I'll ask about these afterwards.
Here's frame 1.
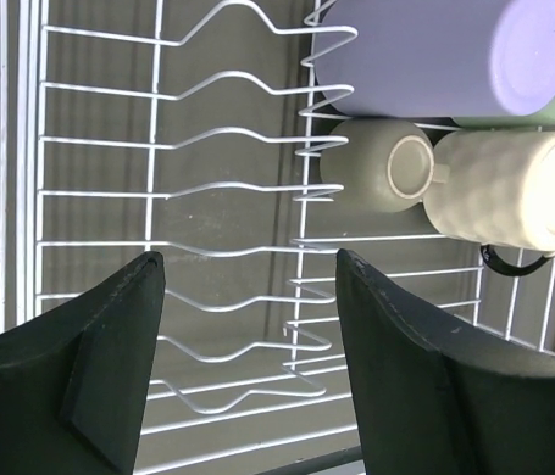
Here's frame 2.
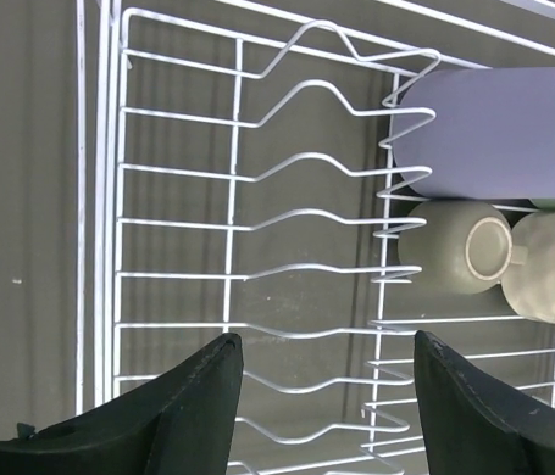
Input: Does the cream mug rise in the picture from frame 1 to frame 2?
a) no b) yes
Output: a)
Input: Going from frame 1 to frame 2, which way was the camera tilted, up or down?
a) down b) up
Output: b)
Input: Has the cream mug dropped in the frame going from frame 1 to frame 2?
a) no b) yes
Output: b)
